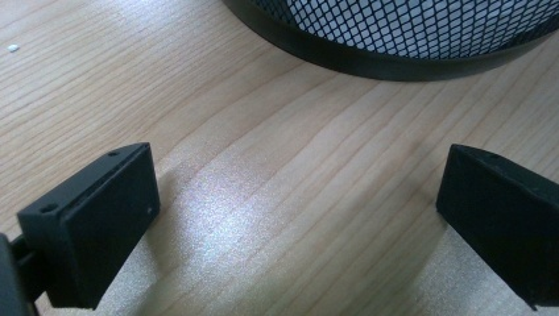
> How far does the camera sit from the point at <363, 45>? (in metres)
Its depth is about 0.148 m.
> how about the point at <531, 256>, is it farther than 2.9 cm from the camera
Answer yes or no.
Yes
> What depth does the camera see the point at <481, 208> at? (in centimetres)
I'd say 8.1 cm.
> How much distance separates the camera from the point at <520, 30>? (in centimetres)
About 14.3 cm from the camera.
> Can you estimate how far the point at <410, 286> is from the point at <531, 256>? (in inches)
The distance is about 2.3 in.
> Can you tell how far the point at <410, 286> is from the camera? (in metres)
It's 0.118 m away.
